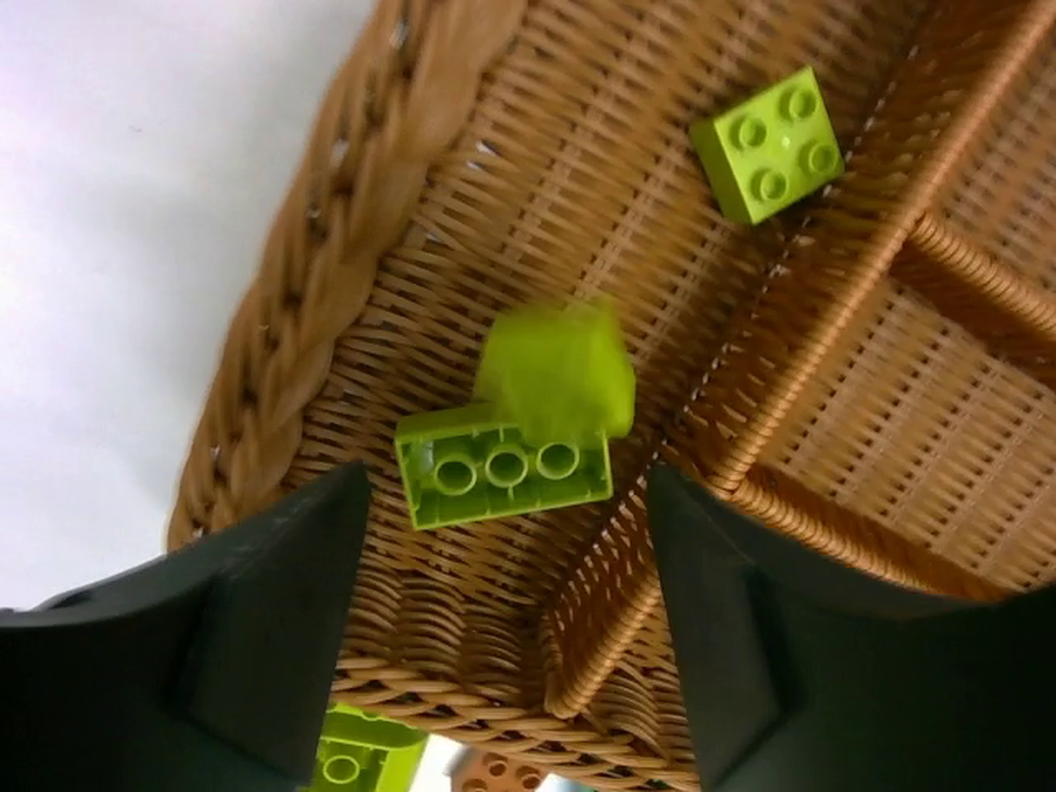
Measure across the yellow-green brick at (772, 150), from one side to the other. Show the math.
Actual size ≈ 3.2 cm
Edge pixels: (747, 100), (796, 199)
Size in the image = √((796 - 747)² + (199 - 100)²) = 110 px
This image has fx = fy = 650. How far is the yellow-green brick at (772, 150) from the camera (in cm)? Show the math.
Distance = focal length · actual size / size in the image = 650 · 3.2 / 110 = 18.9 cm
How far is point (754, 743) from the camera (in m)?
0.082
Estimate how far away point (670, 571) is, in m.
0.129
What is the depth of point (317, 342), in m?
0.175
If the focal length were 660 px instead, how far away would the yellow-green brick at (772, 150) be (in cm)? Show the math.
Distance = focal length · actual size / size in the image = 660 · 3.2 / 110 = 19.2 cm
